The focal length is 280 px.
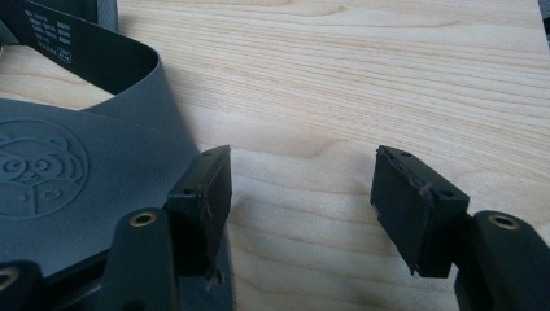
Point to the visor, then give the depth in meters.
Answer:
(64, 175), 0.076 meters

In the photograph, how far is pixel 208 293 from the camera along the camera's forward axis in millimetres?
79

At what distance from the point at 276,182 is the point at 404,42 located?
111 mm

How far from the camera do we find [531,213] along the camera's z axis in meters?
0.107

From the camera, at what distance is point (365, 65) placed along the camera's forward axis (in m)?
0.149

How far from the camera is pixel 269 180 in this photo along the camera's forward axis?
4.67 inches

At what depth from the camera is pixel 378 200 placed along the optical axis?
0.339 feet

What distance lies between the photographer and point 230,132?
13.2 cm

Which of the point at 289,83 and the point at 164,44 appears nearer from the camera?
the point at 289,83

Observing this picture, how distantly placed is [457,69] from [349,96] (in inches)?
2.36

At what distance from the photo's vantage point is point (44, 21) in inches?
5.99

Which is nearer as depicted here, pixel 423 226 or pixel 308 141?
pixel 423 226

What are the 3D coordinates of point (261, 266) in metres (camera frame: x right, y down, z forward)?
(-0.005, 0.040, 0.102)

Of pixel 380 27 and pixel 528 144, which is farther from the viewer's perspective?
pixel 380 27

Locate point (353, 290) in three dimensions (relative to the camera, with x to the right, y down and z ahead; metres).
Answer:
(0.027, 0.046, 0.096)

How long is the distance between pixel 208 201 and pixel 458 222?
0.199 ft

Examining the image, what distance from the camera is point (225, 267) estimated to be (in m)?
0.100

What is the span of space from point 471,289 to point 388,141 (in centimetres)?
7.4
